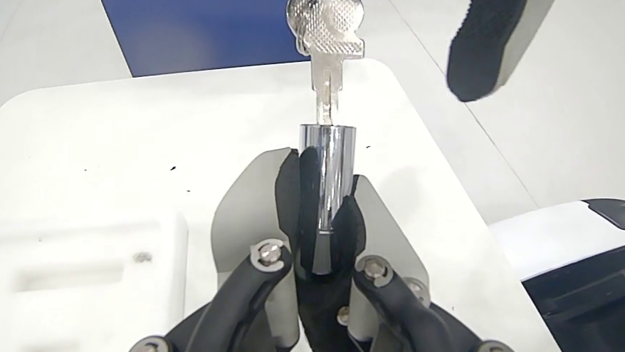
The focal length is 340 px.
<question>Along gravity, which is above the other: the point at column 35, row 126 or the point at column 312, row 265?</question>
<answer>point at column 312, row 265</answer>
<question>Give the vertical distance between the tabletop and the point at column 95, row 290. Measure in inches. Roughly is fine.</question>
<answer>1</answer>
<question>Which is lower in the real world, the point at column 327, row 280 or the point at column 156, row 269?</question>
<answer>point at column 156, row 269</answer>
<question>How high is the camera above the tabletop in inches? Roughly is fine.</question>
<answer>13</answer>
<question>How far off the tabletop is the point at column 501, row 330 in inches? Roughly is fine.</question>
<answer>0</answer>
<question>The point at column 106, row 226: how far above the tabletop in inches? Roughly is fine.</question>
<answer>1</answer>
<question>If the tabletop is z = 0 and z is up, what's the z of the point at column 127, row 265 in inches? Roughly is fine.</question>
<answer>1</answer>
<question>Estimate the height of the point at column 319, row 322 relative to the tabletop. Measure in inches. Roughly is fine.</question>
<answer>9</answer>
